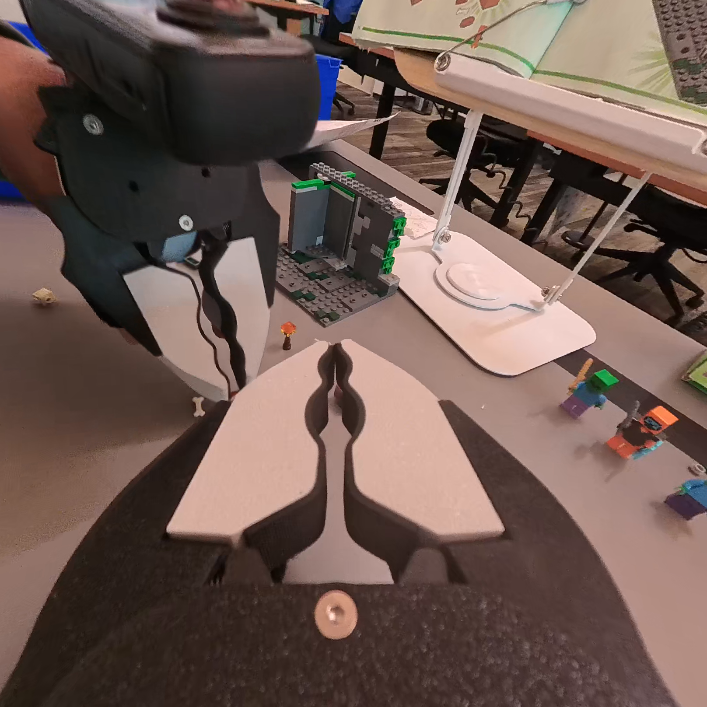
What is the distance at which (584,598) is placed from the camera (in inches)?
2.18

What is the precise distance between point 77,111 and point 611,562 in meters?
0.327

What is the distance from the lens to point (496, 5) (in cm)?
26.6

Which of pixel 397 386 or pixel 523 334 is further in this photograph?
pixel 523 334

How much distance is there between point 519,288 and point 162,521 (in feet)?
1.372

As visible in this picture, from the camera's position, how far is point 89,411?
8.07 inches

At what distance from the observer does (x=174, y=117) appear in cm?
7.6

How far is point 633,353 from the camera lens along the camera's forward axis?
365 mm

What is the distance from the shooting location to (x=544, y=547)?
62 mm

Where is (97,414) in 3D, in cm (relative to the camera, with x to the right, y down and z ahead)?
(-15.6, 3.8, 20.5)

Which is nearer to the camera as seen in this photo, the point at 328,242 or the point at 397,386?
the point at 397,386

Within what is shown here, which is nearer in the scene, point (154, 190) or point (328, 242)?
point (154, 190)

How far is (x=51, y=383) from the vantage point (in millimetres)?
213

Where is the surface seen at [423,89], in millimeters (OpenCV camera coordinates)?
(60, -231, 323)

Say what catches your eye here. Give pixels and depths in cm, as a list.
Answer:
- grey Lego build (343,244): 35.9 cm
- white book stand (493,306): 36.3 cm
- grey table (30,401): 20.1 cm
- open instruction booklet (597,15): 24.7 cm

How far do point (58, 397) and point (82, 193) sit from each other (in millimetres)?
145

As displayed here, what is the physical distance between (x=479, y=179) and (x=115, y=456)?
10.611 ft

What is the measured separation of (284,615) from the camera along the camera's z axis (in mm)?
47
